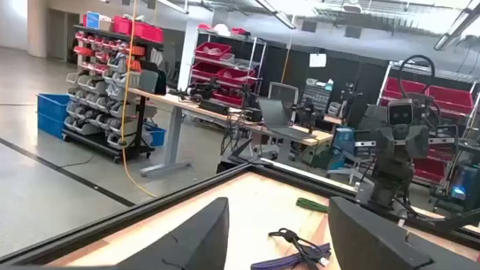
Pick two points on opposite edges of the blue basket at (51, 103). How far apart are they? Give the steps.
Actual span ≈ 30.9 cm
Edges: (53, 94), (53, 119)
Span in pixels = 119 - 94 = 25 px
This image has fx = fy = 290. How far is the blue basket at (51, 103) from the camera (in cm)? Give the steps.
Distance from the camera = focal length × actual span / span in pixels = 290 × 30.9 / 25 = 358.4 cm
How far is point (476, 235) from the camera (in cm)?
67.0
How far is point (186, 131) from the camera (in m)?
4.98
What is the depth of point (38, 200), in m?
2.03
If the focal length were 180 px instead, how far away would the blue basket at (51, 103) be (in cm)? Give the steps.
Distance from the camera = focal length × actual span / span in pixels = 180 × 30.9 / 25 = 222.5 cm
